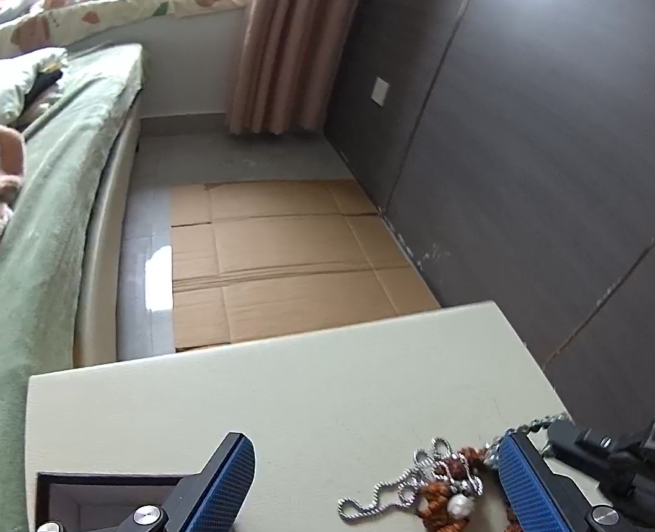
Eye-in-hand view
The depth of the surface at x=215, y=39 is 4.2 ft.
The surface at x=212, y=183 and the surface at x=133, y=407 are 3.7 ft apart.
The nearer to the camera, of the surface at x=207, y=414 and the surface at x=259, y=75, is the surface at x=207, y=414.
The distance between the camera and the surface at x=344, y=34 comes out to 4.5 ft.
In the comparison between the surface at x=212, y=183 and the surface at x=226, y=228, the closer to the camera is the surface at x=226, y=228.
